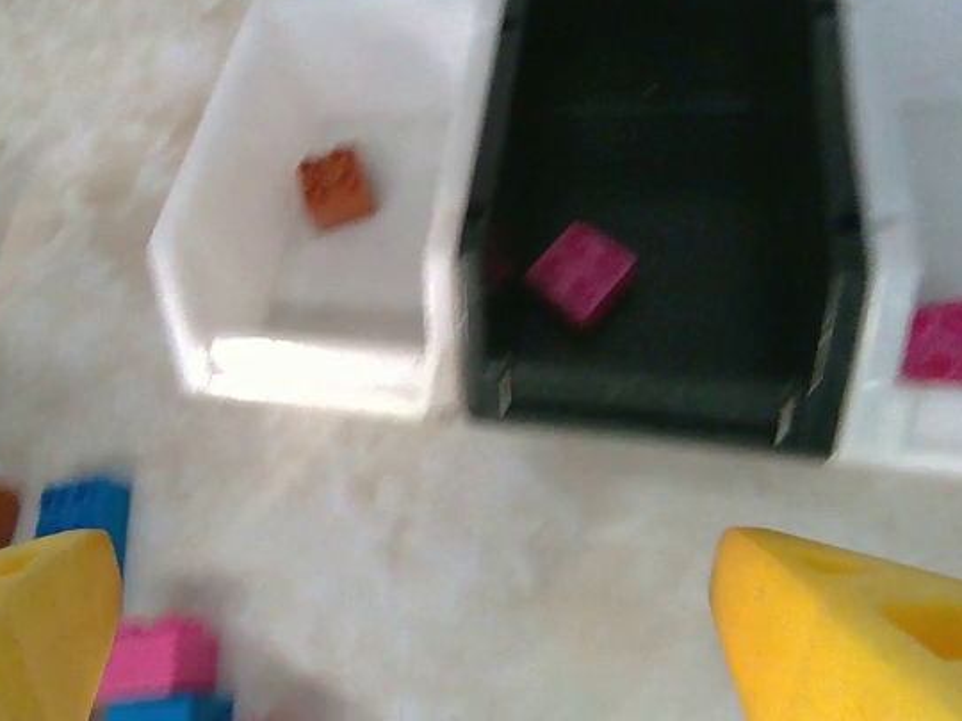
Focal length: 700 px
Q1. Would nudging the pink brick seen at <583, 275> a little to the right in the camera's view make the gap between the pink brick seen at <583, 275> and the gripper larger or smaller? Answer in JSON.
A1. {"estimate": "larger"}

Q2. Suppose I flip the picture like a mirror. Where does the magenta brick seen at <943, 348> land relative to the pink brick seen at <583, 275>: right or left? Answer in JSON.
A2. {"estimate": "left"}

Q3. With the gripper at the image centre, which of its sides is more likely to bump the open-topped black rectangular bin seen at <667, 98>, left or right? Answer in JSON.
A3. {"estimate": "right"}

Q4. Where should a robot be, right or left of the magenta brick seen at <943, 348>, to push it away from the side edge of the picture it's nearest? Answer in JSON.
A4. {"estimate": "right"}

